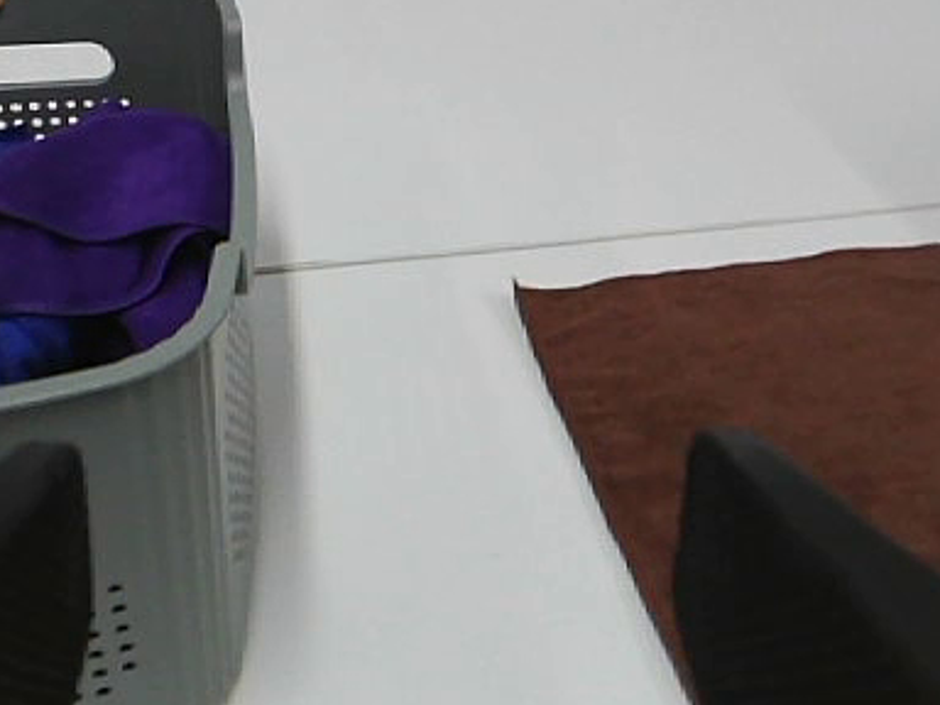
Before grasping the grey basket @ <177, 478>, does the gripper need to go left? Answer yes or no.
yes

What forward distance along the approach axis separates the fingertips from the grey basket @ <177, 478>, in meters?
0.237 m

